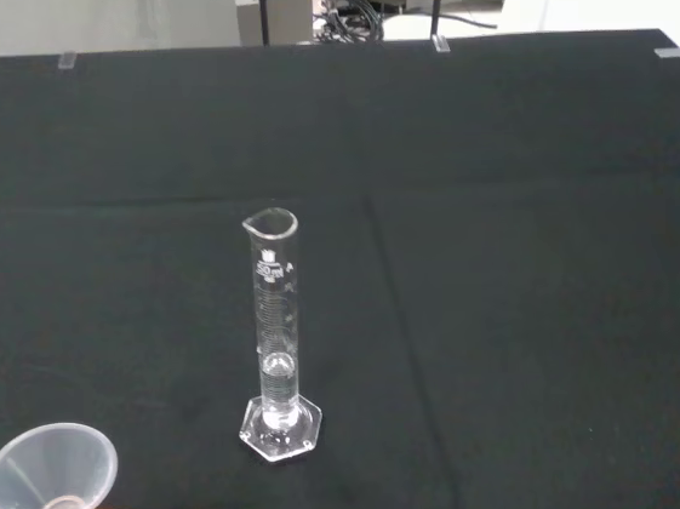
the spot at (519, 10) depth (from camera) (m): 1.620
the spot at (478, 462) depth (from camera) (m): 0.537
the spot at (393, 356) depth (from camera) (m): 0.608
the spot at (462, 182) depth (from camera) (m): 0.792
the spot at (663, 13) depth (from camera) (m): 1.233
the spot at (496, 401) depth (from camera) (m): 0.578
